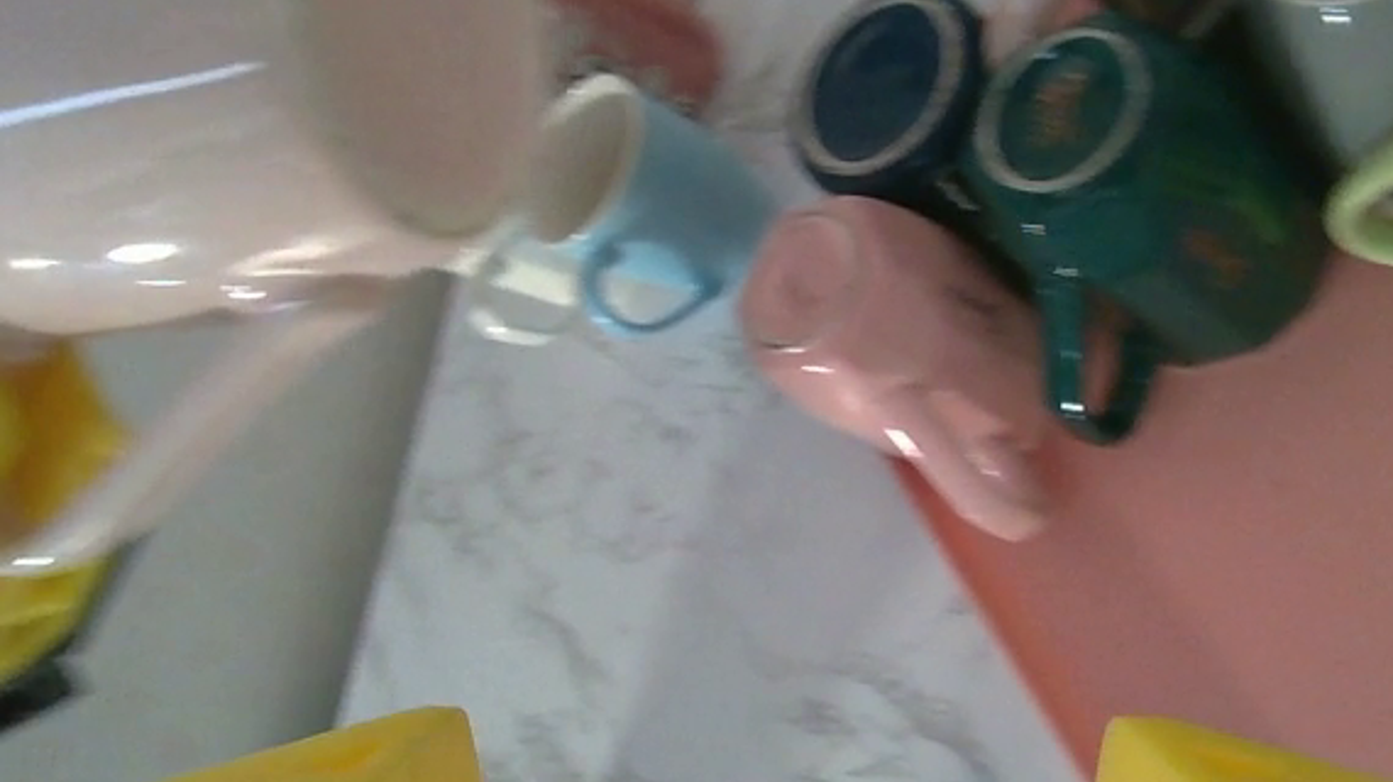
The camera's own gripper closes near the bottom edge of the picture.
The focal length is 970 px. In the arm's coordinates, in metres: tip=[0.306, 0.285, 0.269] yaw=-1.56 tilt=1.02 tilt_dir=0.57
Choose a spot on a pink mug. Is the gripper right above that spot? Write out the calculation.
Pink mug: at (883, 326)
Going straight down, the gripper lands at: (1375, 765)
Offset right in the image: about -0.087 m
Offset up in the image: about 0.123 m
Image right, in the arm's axes = (cos(yaw), sin(yaw)) = (cos(-1.56), sin(-1.56)) = (0.011, -1.000)
Image up, in the arm's axes = (-sin(yaw), cos(yaw)) = (1.000, 0.011)
Move = offset right * image right + offset up * image up = -0.087 * (0.011, -1.000) + 0.123 * (1.000, 0.011) = (0.122, 0.088) m
New position = tip + move = (0.306, 0.285) + (0.122, 0.088) = (0.428, 0.373) m
Length of the move = sqrt(0.122^2 + 0.088^2) = 0.150 m
Lined up (within 0.02 m)? 0.150 >= 0.02, so no
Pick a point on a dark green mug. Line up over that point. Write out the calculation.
Dark green mug: at (1127, 174)
Going straight down, the gripper lands at: (1375, 765)
Offset right in the image: about -0.005 m
Offset up in the image: about 0.139 m
Image right, in the arm's axes = (cos(yaw), sin(yaw)) = (cos(-1.56), sin(-1.56)) = (0.011, -1.000)
Image up, in the arm's axes = (-sin(yaw), cos(yaw)) = (1.000, 0.011)
Move = offset right * image right + offset up * image up = -0.005 * (0.011, -1.000) + 0.139 * (1.000, 0.011) = (0.139, 0.007) m
New position = tip + move = (0.306, 0.285) + (0.139, 0.007) = (0.445, 0.292) m
Length of the move = sqrt(0.139^2 + 0.007^2) = 0.139 m
Already lined up (within 0.02 m)? 0.139 >= 0.02, so no
